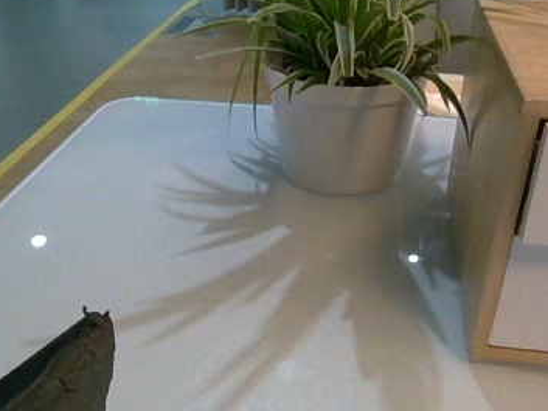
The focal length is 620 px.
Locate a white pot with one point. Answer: (x=342, y=138)
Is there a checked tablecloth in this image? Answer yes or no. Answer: No
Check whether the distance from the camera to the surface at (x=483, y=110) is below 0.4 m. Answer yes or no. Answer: No
